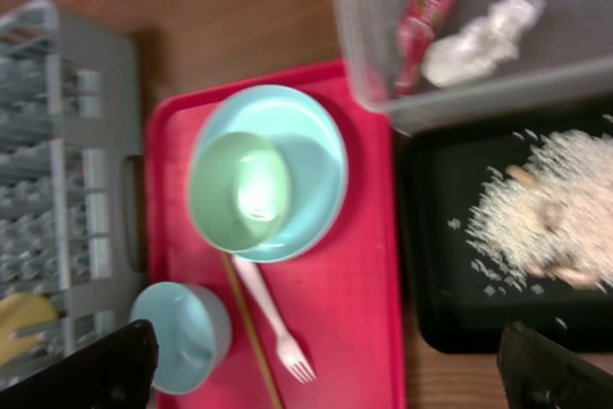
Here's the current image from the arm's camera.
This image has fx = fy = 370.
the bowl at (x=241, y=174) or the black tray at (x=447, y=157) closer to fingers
The black tray
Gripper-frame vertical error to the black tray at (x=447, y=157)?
Down 1.2 in
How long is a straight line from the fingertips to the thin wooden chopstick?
13.3 in
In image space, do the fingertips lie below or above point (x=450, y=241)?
Below
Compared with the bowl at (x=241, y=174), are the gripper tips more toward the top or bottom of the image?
Bottom
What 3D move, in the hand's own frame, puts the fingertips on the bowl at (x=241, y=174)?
Left 3.8 in, then down 2.7 in, then forward 12.4 in
